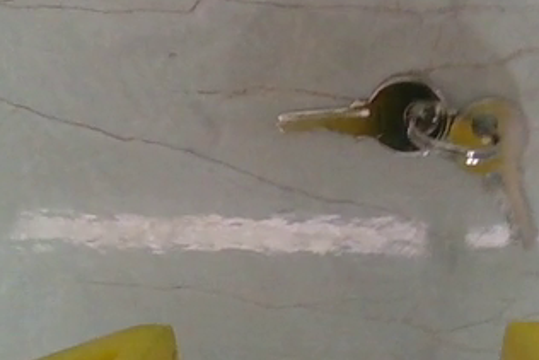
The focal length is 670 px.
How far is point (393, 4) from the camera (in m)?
0.112
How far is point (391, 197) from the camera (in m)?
0.123
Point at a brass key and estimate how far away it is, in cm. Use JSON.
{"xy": [377, 116], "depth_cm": 11.8}
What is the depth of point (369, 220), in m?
0.126
